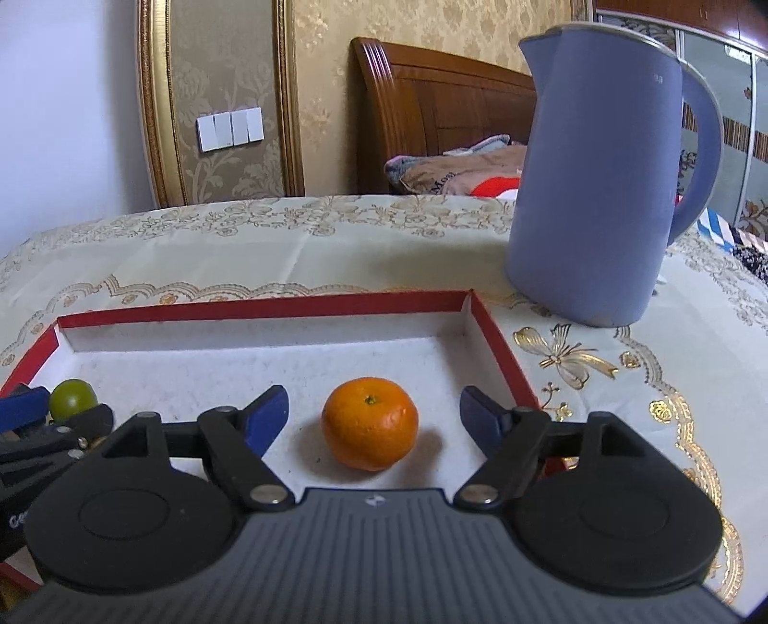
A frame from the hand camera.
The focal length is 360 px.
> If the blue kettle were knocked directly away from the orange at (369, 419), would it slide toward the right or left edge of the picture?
right
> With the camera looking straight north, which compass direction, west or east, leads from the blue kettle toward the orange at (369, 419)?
west
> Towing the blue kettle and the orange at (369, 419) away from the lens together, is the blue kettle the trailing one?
no
